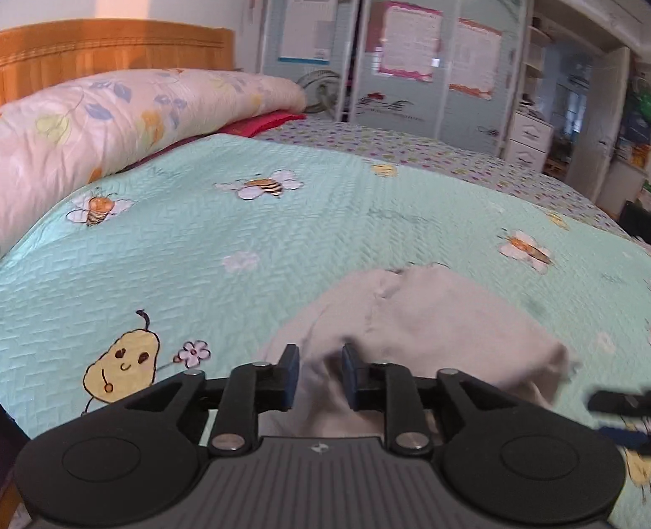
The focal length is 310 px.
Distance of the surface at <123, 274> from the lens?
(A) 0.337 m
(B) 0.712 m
A
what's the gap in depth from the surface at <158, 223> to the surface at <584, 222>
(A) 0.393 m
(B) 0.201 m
A
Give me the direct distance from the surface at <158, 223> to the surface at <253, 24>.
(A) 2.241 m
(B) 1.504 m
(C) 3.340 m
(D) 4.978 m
A
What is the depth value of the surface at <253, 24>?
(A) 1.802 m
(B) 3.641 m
A
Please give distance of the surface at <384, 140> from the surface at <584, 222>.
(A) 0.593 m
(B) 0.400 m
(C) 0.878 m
C
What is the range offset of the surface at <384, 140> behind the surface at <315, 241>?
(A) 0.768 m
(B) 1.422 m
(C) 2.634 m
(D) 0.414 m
A
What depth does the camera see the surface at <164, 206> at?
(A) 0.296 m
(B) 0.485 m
B
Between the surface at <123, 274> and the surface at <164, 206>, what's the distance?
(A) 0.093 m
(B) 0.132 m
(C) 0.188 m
C
